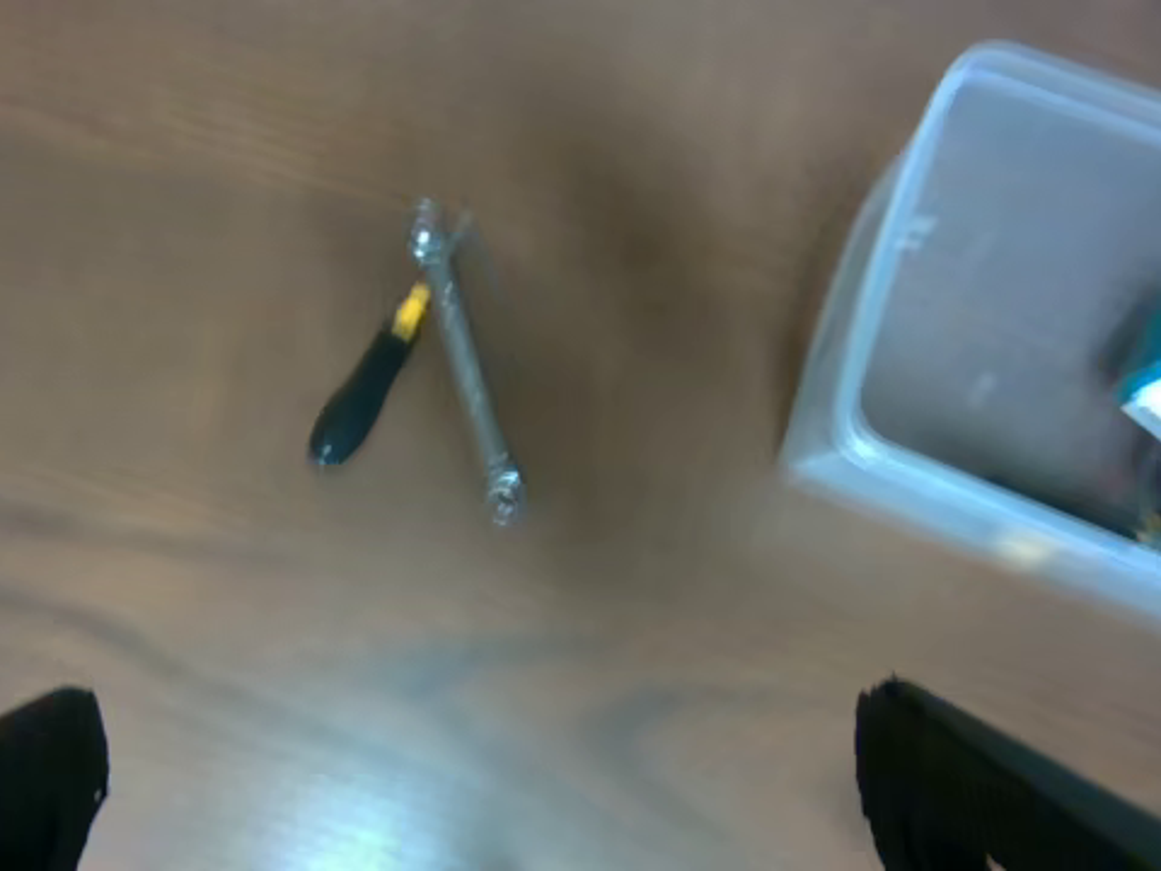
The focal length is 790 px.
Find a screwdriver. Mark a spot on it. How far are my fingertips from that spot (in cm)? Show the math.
Where the fingertips would meet: pixel (477, 715), depth ≈ 9.5 cm
Screwdriver: pixel (351, 410), depth ≈ 37.7 cm
Ahead = object depth - fingertip depth = 37.7 - 9.5 = 28.2 cm
Right of the fingertips ≈ -6.3 cm
Down from the fingertips ≈ -4.7 cm
Straight-line distance = √(ahead² + right² + down²) = √(28.2² + (-6.3)² + (-4.7)²) = 29.3 cm
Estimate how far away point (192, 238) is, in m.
0.413
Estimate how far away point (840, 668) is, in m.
0.365
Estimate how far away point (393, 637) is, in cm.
36.8
